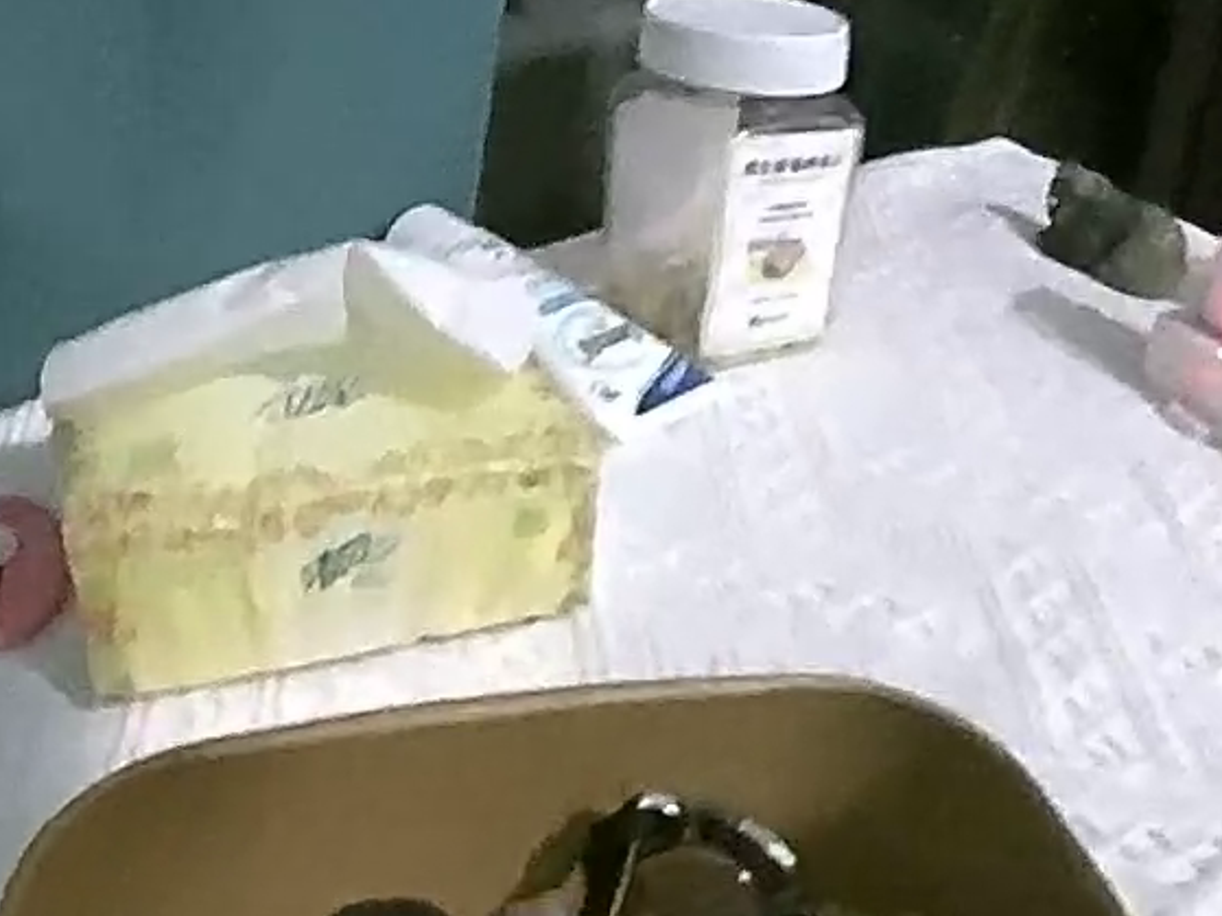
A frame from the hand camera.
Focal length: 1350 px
**Is the yellow tissue pack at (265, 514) less than 100 mm wide from edge to edge? (Y/N)**
Y.

**Relative to the white lid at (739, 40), is the tan paper bowl at (193, 860) closer to or farther from the camera?**
closer

**The white lid doesn't move. Which way, right or left, does the yellow tissue pack need to travel in the image to reach it?**
right

